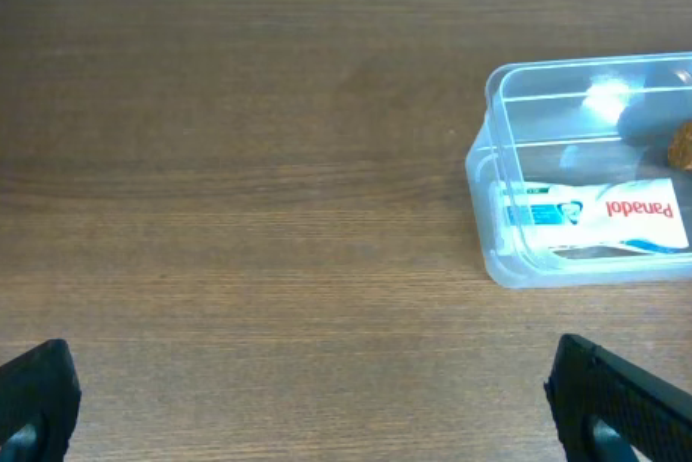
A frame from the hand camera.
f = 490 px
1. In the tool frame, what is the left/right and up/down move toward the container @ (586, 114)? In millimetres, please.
right by 197mm, down by 35mm
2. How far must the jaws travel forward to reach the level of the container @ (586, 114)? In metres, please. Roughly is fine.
0.28m
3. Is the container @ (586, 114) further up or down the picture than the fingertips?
up
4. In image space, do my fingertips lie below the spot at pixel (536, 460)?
no
